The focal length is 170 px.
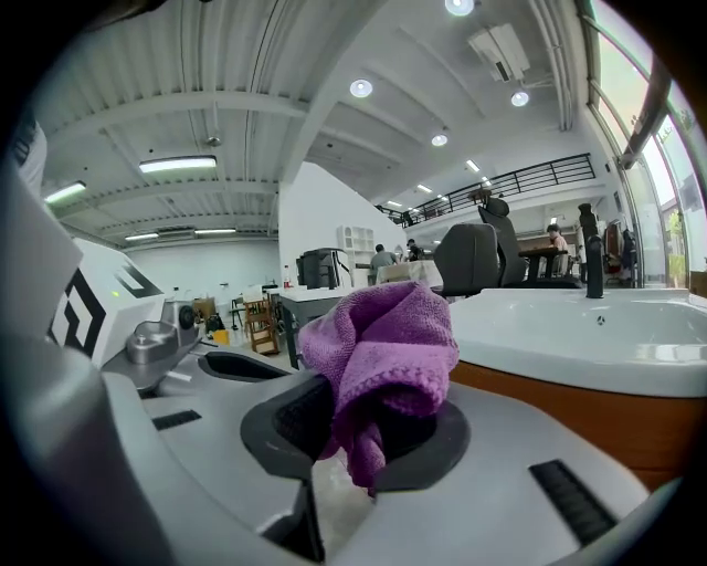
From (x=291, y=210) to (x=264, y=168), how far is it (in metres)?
0.920

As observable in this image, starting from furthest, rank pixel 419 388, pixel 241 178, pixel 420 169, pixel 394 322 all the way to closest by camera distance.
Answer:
1. pixel 420 169
2. pixel 241 178
3. pixel 394 322
4. pixel 419 388

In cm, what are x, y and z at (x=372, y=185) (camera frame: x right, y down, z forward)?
(61.6, -374.1, 572.1)

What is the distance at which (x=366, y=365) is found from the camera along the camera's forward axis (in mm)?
75

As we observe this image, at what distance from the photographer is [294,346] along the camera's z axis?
56.11 inches

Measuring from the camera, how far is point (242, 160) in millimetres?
2035

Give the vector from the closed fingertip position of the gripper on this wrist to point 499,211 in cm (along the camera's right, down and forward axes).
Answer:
(111.9, -61.9, 89.2)

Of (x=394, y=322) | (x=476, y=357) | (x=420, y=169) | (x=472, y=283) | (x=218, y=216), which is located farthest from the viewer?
(x=420, y=169)

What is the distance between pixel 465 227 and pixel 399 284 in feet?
3.362

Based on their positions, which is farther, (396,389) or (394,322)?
(394,322)

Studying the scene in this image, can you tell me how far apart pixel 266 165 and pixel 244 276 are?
11.614 ft

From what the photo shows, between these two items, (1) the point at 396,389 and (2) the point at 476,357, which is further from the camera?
(2) the point at 476,357

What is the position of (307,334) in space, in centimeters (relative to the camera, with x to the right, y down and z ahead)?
(-3.2, 3.3, 10.5)

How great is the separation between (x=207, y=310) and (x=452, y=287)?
5808mm

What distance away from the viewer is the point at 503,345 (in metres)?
0.122

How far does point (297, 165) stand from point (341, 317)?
298.6 centimetres

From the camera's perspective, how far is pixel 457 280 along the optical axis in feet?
3.102

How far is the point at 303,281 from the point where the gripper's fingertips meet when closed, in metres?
2.847

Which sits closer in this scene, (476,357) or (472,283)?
(476,357)

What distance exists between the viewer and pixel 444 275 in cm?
97.4

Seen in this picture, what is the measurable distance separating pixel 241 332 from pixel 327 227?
289.4 centimetres

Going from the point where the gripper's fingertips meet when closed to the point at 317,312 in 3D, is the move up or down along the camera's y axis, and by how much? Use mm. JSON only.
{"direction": "down", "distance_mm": 93}

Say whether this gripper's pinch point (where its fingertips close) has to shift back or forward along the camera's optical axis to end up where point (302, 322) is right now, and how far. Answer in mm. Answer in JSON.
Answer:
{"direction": "forward", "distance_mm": 712}

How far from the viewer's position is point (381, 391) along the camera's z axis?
7.1 cm

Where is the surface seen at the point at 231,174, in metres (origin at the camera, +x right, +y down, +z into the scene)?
(-2.253, -1.994, 2.265)

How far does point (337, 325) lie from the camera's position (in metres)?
0.098

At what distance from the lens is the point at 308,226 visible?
3224 millimetres
